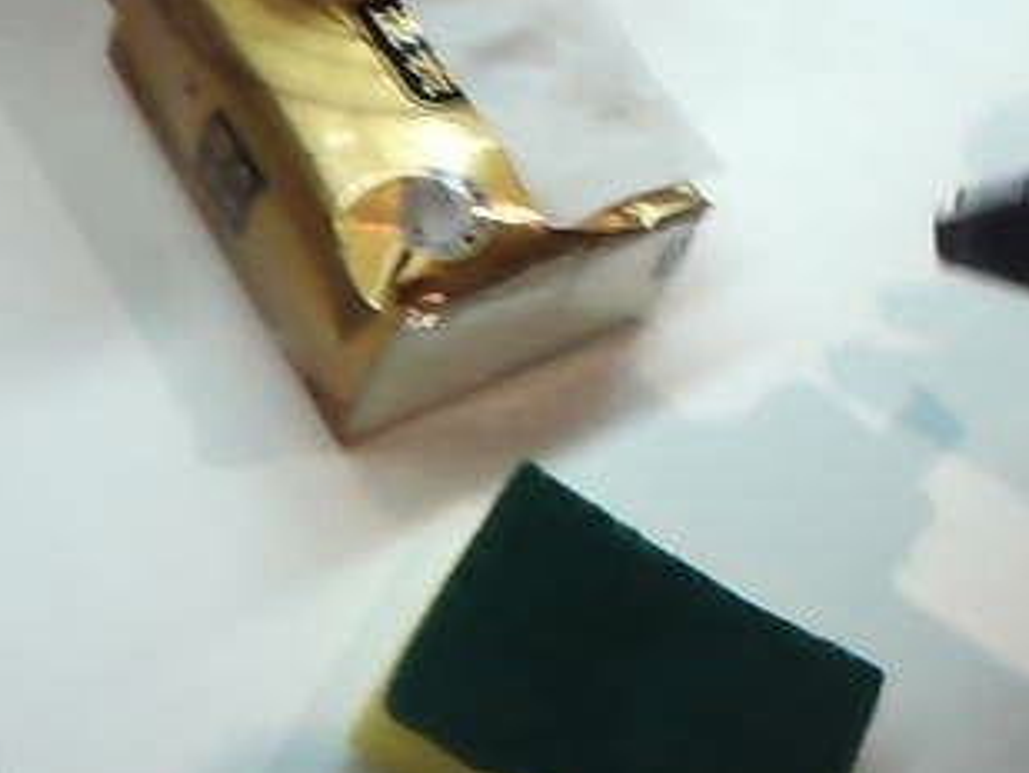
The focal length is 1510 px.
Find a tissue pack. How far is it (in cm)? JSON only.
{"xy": [367, 204], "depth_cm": 35.2}
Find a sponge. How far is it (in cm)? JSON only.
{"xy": [581, 694], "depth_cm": 32.9}
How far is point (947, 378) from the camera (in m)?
0.467
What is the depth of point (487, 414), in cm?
39.6
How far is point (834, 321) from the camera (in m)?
0.462
